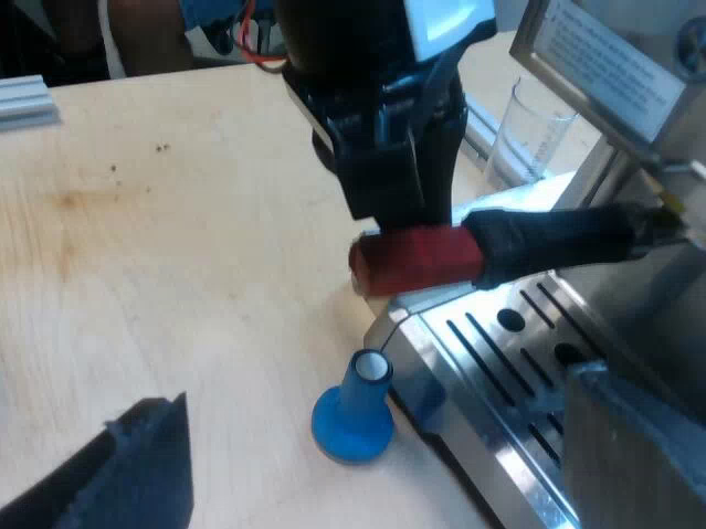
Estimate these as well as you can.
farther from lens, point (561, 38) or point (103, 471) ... point (561, 38)
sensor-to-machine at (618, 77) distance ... 0.259 m
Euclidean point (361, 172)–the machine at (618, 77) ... 0.130 m
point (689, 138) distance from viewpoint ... 0.242 m
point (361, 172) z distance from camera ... 0.188 m
